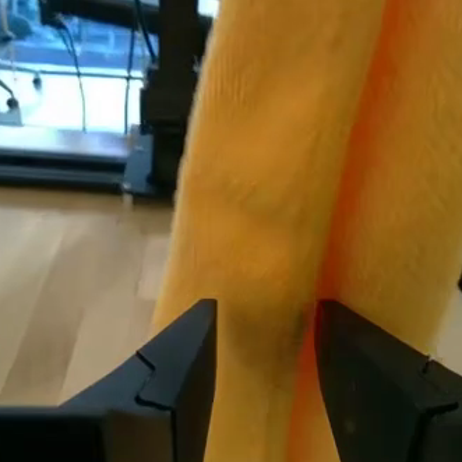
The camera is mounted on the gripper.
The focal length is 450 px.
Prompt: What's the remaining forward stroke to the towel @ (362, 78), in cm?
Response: 0.7 centimetres

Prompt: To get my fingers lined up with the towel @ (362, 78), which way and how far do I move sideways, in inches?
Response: right: 0.7 inches

